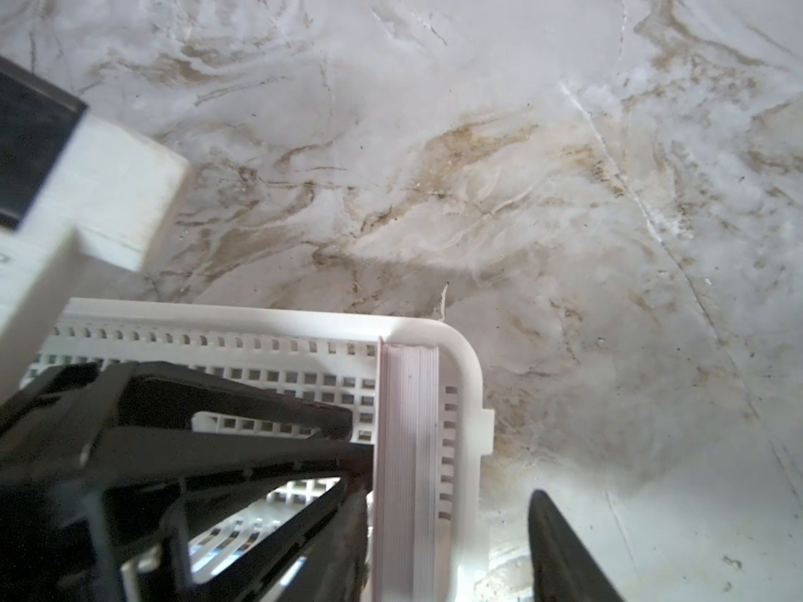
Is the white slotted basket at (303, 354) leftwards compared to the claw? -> yes
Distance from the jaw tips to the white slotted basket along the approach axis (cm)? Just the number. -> 7.0
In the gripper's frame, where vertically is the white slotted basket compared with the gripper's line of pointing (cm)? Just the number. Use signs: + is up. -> 0.2
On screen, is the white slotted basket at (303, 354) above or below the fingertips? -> above
